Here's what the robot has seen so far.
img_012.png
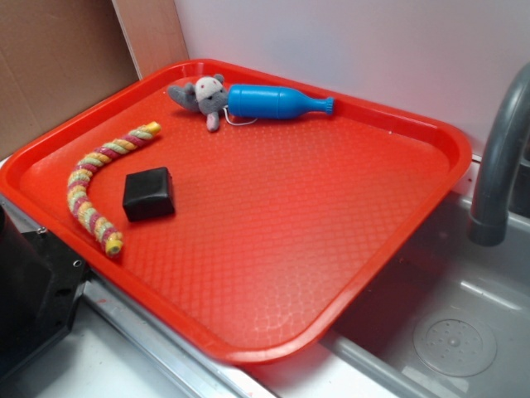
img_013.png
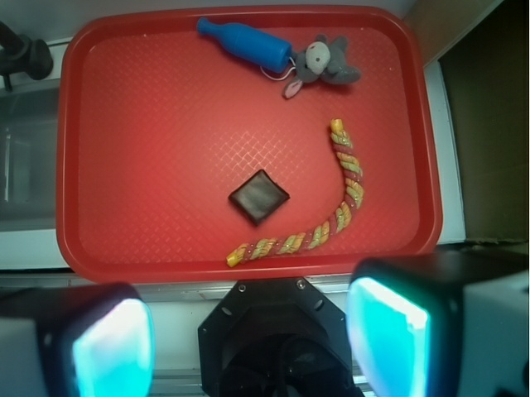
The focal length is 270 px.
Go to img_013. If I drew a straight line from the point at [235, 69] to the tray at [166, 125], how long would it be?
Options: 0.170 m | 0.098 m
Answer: 0.098 m
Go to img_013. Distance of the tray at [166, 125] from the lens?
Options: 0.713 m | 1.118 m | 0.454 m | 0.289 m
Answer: 0.289 m
